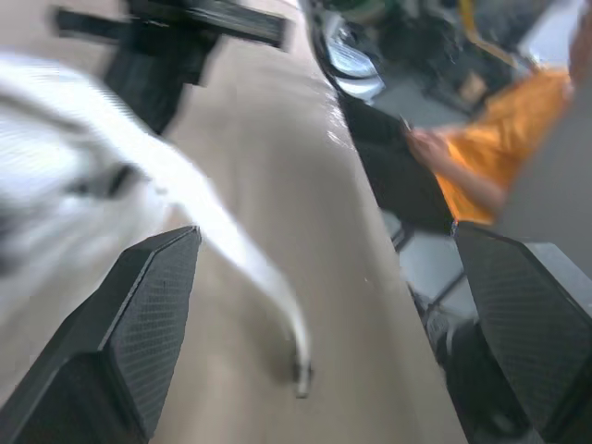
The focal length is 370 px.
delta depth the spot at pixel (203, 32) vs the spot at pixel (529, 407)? Estimated 4.0 inches.
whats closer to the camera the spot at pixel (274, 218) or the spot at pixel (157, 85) The spot at pixel (157, 85) is closer.
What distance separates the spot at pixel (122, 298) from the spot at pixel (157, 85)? That's roughly 5.3 inches.
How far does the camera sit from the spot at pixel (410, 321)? Roughly 7.8 inches.
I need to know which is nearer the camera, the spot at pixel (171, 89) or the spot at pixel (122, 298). Closer: the spot at pixel (122, 298)
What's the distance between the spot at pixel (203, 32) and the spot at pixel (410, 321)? Roughly 7.1 inches in a straight line.
